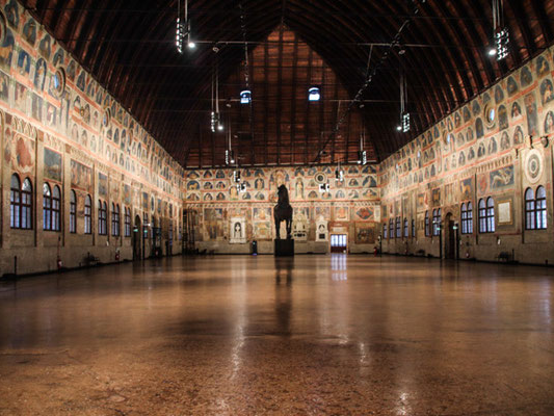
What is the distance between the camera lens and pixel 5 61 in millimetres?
18308

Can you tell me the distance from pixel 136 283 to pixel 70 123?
1276 centimetres

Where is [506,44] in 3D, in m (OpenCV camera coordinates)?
(7.94, -5.66, 16.66)

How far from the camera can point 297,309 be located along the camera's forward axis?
9.10m

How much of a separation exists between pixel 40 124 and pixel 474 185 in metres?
26.0

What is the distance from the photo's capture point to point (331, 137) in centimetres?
5509

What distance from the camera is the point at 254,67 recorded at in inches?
1884

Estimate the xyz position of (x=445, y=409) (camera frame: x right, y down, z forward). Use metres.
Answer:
(1.30, 1.56, 3.73)

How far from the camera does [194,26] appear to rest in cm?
3269

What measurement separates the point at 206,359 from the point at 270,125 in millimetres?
50816

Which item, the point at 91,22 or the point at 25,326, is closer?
the point at 25,326

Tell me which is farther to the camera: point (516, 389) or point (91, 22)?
point (91, 22)

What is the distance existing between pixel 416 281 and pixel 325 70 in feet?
122

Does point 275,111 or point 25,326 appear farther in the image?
point 275,111

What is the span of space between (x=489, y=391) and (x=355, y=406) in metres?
1.23

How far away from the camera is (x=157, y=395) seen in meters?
4.11

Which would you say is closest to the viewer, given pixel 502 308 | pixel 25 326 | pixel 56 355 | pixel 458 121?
pixel 56 355

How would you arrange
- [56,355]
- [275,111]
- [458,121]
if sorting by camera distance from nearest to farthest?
[56,355], [458,121], [275,111]

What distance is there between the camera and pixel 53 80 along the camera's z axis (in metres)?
22.5

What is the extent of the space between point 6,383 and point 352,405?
10.5 feet

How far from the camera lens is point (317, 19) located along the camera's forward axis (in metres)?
40.5

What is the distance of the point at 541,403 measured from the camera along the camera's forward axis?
150 inches

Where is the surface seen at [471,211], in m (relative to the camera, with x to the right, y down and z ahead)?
(13.18, 0.25, 32.67)
